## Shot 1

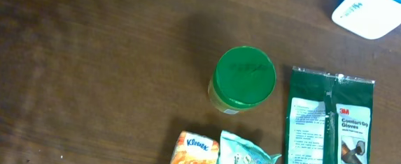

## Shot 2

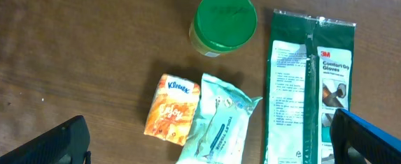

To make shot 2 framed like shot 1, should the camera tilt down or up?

up

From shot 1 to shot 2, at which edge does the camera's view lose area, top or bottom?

top

